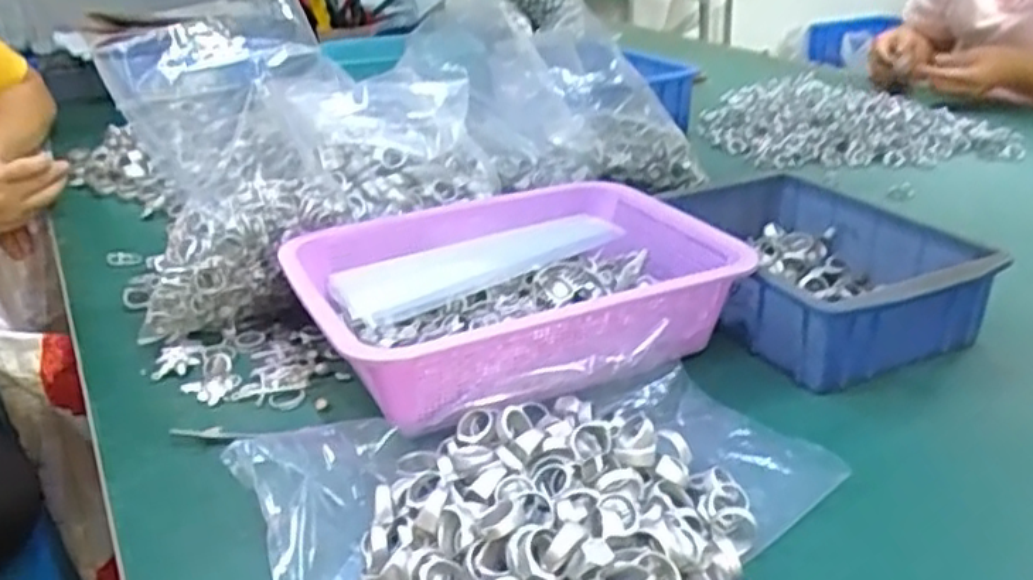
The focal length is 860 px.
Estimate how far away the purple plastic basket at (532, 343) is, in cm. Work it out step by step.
Opposite edges: (329, 343), (741, 240)
Actual span: about 31.7 cm
Span in the image = sqrt((741 - 329)^2 + (343 - 240)^2) = 425 px
Distance from the camera = focal length * actual span / span in the image = 860 * 31.7 / 425 = 64.1 cm
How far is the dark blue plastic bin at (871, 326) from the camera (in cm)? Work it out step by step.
Opposite edges: (665, 201), (984, 315)
Actual span: about 27.1 cm
Span in the image = sqrt((984 - 665)^2 + (315 - 201)^2) = 339 px
Distance from the camera = focal length * actual span / span in the image = 860 * 27.1 / 339 = 68.7 cm
